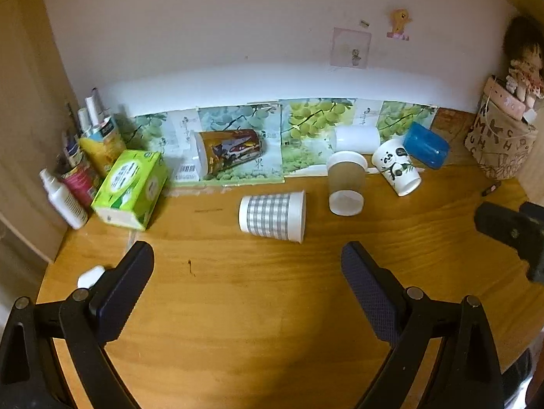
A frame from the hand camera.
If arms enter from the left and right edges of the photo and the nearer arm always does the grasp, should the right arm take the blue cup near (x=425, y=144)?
yes
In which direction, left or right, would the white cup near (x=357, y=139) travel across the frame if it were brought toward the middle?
left
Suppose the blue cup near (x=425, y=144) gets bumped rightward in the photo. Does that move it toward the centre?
no
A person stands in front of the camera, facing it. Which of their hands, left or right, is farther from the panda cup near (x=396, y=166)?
right
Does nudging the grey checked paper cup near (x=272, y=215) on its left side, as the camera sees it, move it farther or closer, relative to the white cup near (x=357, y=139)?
closer
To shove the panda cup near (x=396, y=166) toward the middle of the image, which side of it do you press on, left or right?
right
